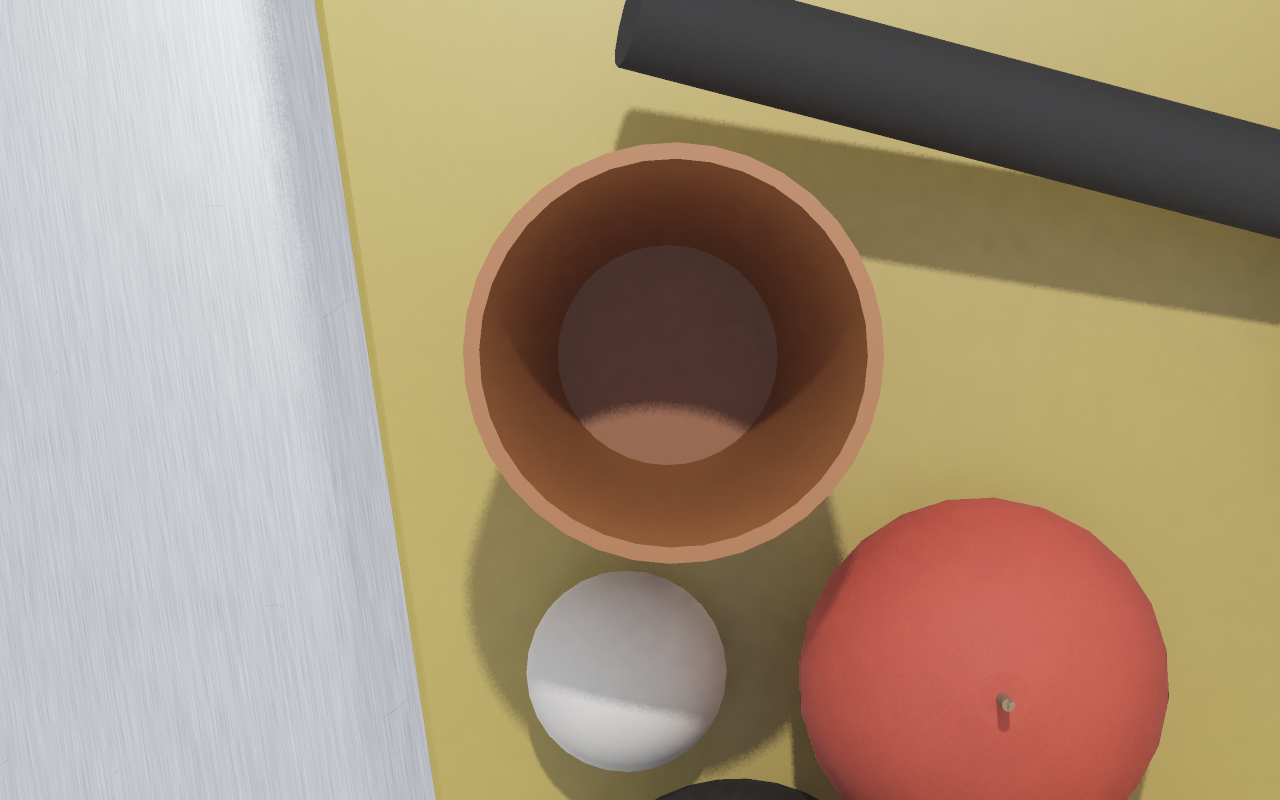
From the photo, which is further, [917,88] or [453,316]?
[453,316]

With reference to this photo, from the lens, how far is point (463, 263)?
68.1 cm

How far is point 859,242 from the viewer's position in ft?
2.236

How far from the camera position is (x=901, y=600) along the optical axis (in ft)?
2.035

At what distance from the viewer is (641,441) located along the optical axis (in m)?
0.678

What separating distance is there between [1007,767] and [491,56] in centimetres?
19.5

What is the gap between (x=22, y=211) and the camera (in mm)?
1311

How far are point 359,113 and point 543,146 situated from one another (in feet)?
0.135

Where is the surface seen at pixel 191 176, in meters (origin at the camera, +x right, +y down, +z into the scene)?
(-0.190, -0.095, 1.311)

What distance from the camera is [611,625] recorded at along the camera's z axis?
64.3 cm

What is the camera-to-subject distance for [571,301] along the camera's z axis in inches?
26.65

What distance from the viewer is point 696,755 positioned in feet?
2.240

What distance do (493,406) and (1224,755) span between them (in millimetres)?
205

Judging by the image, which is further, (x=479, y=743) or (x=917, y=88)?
(x=479, y=743)

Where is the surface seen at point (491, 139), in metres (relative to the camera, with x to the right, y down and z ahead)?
(-0.033, -0.057, 0.681)

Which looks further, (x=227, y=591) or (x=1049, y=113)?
(x=227, y=591)

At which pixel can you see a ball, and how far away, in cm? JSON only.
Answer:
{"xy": [626, 671], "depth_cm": 64.0}

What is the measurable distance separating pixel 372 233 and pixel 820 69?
0.396 ft
